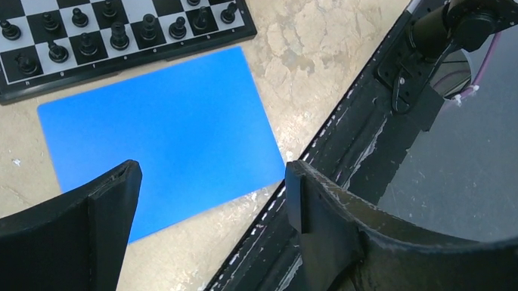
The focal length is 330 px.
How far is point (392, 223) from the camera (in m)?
0.08
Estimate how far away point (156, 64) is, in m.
0.36
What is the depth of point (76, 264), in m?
0.09
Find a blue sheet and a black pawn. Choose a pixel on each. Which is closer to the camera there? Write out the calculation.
Blue sheet: at (176, 119), depth ≈ 35.2 cm
Black pawn: at (11, 33), depth ≈ 30.6 cm
Compare the depths: 30.6 < 35.2
Closer: black pawn
